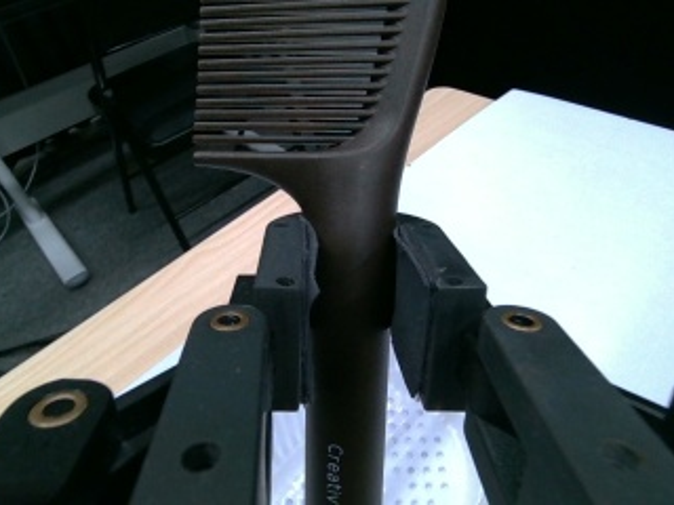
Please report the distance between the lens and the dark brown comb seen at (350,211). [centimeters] 9.6 cm
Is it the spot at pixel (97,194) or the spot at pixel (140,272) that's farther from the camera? The spot at pixel (97,194)
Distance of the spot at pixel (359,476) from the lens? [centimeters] 10.9 cm
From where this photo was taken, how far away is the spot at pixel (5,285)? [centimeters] 130.6 cm
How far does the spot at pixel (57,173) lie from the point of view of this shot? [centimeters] 169.5 cm
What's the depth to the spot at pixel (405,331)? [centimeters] 9.3 cm
